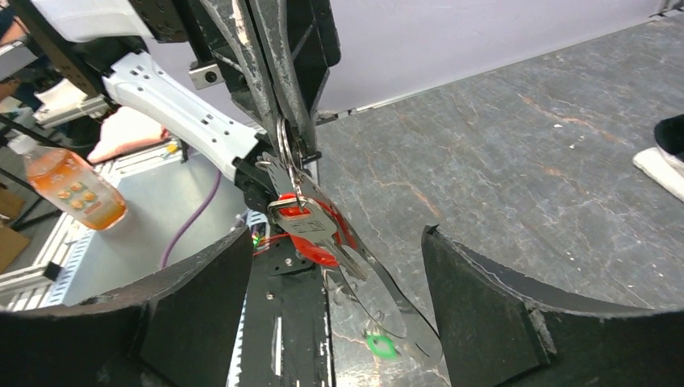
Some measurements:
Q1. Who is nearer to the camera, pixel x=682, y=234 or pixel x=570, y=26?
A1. pixel x=682, y=234

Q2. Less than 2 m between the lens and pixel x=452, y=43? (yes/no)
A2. Yes

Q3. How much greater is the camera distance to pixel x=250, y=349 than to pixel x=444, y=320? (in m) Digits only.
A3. 0.311

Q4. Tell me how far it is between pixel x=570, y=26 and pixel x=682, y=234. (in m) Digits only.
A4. 0.493

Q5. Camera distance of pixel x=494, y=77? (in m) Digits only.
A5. 0.638

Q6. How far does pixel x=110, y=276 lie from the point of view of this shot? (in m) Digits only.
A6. 0.588

